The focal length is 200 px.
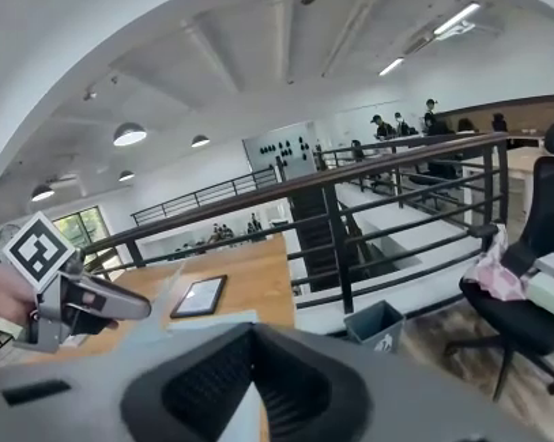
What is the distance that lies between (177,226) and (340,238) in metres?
0.92

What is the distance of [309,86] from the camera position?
568.4cm

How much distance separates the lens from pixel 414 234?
80.64 inches

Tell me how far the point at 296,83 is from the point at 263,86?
1.00 metres

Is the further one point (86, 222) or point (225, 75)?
point (86, 222)

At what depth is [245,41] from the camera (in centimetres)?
331.0

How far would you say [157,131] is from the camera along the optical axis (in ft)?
18.30

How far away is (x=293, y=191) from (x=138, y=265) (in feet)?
3.70

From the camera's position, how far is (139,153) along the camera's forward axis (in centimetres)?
576.0

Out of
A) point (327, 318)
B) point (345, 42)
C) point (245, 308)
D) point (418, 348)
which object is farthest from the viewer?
point (345, 42)

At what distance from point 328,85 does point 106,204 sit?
28.314 ft

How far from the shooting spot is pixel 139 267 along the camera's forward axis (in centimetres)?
119.9

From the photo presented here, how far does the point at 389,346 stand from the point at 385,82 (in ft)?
24.05

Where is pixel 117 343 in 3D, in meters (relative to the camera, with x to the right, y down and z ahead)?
(-0.483, 0.381, 0.466)

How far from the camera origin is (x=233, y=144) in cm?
649.8

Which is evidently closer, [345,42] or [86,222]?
[345,42]

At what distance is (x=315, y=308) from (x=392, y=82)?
7.22 meters

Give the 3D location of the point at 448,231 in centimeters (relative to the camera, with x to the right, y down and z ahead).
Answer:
(170.3, 9.9, 174.8)

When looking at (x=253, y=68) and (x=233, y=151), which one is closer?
(x=253, y=68)

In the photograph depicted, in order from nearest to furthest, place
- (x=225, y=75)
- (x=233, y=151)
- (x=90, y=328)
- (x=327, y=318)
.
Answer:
(x=90, y=328), (x=327, y=318), (x=225, y=75), (x=233, y=151)

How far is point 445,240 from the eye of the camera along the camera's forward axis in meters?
1.11

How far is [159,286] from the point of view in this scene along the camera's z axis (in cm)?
77.9

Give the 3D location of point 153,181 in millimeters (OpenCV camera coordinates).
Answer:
(-4216, -1384, 6249)
